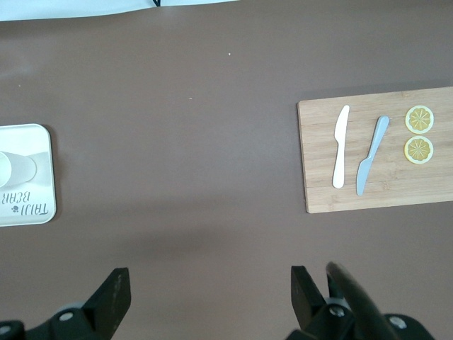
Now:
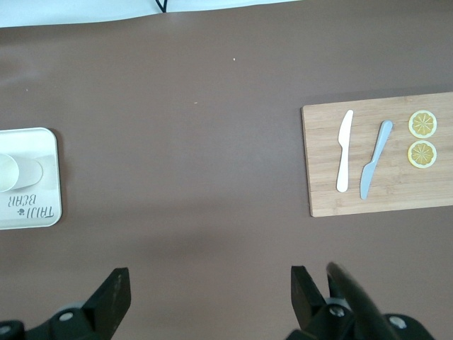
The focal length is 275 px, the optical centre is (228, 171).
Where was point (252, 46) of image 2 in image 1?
[247, 40]
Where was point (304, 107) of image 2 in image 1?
[300, 102]
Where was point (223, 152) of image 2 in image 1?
[218, 148]
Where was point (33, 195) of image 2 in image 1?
[27, 192]
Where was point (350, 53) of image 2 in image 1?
[346, 47]
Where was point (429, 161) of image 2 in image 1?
[425, 157]
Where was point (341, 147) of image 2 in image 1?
[337, 143]
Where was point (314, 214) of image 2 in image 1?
[310, 211]
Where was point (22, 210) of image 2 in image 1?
[16, 207]
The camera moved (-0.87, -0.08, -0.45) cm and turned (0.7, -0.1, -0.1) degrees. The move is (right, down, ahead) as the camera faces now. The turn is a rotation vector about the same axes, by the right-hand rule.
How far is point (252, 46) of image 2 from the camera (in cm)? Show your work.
Match in image 1: (247, 40)
Lens distortion: small
Without the rotation = (247, 40) rotated by (-0.7, 0.1, 0.1) degrees = (248, 44)
Shift in x = 248 - 252 = -4 px, too small to triangulate
Depth ~ 59.6 cm
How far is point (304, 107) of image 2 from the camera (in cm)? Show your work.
Match in image 1: (300, 102)
Lens distortion: small
Without the rotation = (300, 102) rotated by (-0.7, 0.1, 0.1) degrees = (300, 106)
Shift in x = 300 - 304 = -4 px, too small to triangulate
Depth ~ 58.0 cm
